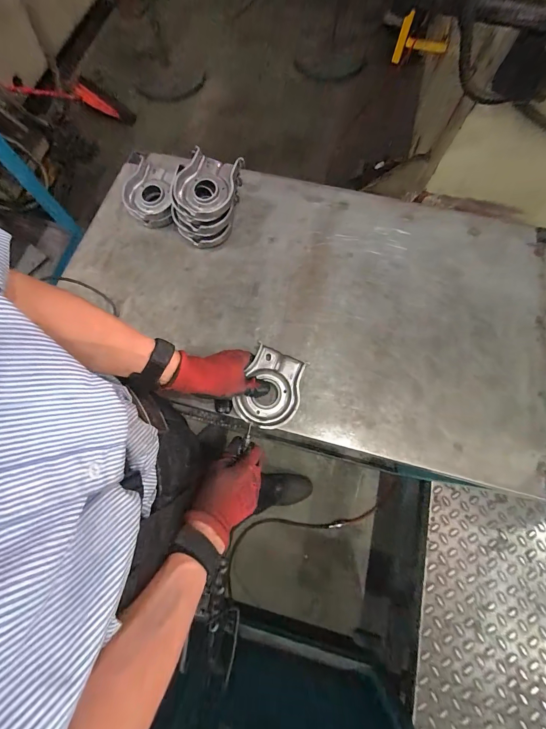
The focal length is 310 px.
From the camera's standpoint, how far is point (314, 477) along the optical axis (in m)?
1.17

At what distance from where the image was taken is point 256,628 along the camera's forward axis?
0.97m

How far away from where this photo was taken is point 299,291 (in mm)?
553

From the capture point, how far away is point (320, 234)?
1.914ft

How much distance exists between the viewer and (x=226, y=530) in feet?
1.34

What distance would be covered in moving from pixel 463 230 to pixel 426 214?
0.255 feet

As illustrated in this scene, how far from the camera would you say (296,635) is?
974 millimetres

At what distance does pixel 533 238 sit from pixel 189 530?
780mm

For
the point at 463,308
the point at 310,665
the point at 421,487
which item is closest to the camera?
the point at 463,308

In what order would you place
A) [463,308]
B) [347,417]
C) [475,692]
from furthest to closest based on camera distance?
[475,692], [463,308], [347,417]

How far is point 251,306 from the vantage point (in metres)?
0.54

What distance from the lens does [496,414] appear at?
1.669ft

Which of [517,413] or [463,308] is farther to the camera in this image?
[463,308]

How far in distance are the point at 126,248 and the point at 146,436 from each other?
0.41m

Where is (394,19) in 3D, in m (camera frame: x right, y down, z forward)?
(0.596, -1.698, 1.375)

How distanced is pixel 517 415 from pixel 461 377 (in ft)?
0.32

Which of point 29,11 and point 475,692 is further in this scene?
point 29,11

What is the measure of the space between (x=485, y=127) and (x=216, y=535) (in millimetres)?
747

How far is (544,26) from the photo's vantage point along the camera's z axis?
1.097 ft

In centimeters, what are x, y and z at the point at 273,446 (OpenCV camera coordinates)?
(-0.1, 29.9, 120.5)

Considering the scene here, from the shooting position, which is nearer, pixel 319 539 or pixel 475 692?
pixel 475 692

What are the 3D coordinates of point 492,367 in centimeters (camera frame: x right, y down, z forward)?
(37.8, 0.0, 53.2)

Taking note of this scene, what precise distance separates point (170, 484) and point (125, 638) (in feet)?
0.43
